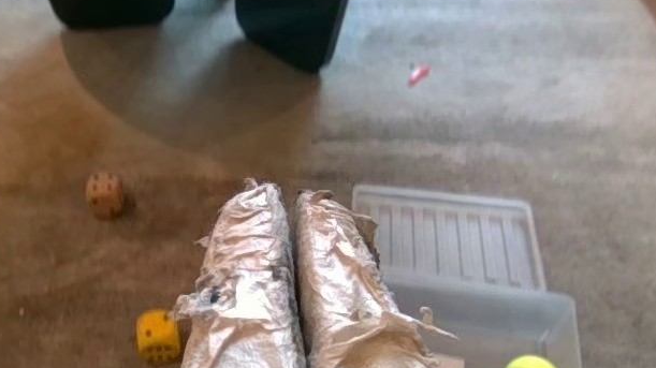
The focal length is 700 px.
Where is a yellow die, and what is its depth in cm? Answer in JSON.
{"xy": [156, 328], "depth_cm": 85.3}
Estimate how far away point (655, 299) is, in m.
0.95
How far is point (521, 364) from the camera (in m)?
0.81
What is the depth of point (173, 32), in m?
1.39
